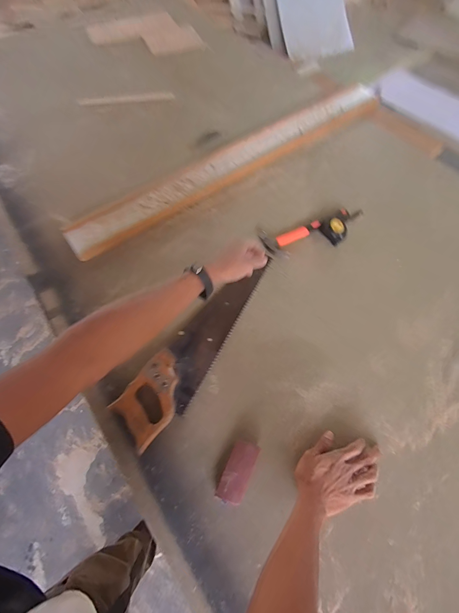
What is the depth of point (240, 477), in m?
0.534
